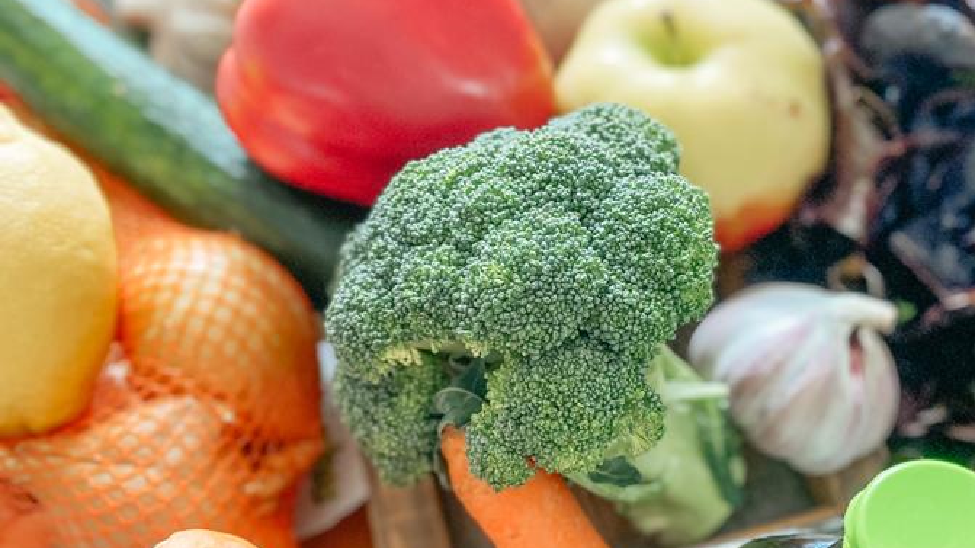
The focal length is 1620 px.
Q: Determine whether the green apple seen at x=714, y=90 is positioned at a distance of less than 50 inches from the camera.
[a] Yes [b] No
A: a
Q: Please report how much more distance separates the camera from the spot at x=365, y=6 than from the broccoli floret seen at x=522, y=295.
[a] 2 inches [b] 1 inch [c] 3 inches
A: c
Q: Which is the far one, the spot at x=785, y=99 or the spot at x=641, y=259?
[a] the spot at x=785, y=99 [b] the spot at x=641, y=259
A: a
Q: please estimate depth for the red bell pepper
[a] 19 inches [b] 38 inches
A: a
